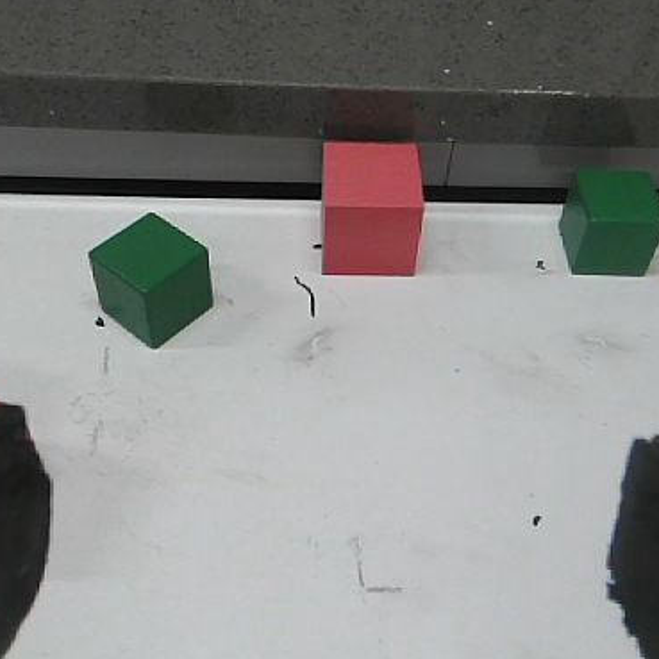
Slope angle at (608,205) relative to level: 3°
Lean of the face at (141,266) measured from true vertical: 89°
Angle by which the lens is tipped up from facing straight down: 40°
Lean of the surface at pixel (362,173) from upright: 89°
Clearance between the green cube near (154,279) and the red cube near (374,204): 7.1 centimetres
